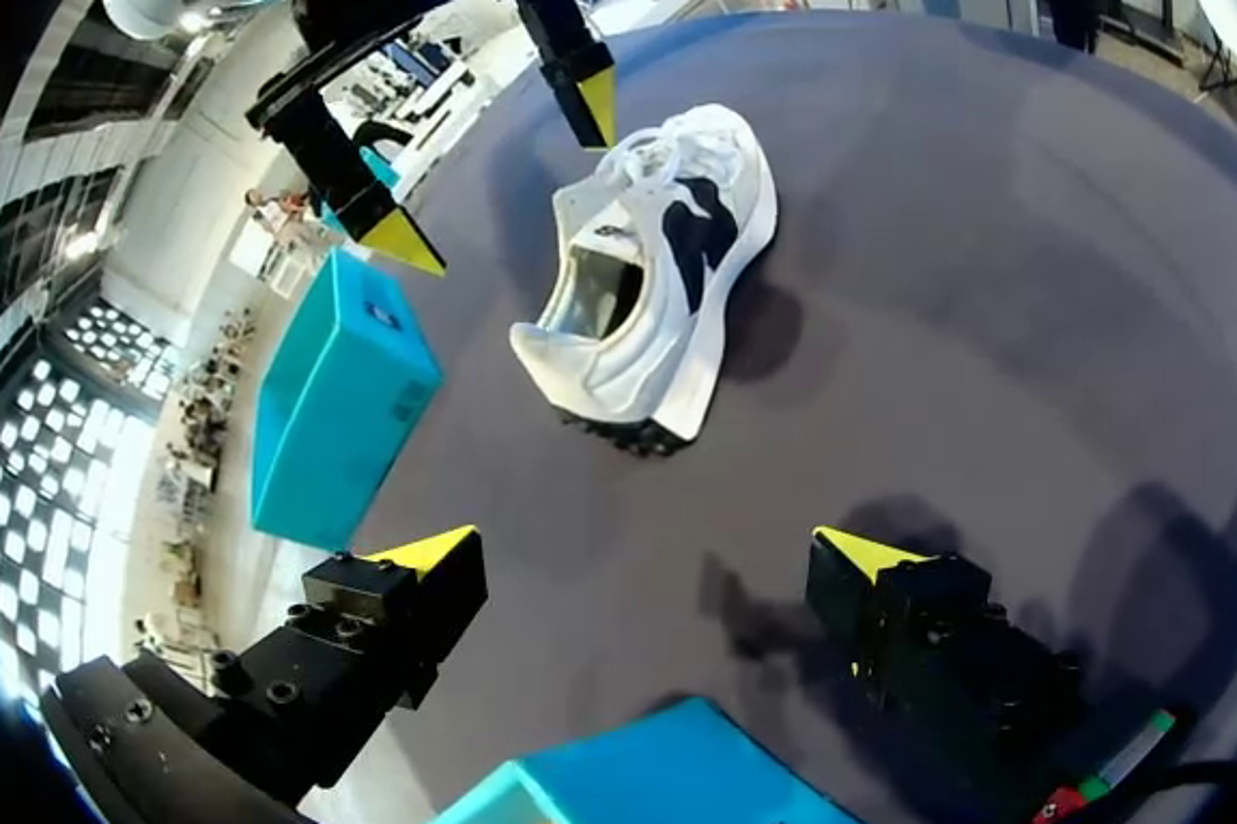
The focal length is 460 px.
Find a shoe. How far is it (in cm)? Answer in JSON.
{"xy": [659, 233], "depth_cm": 25.3}
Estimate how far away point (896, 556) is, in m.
0.083
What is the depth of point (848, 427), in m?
0.236
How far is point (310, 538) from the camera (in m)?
0.423
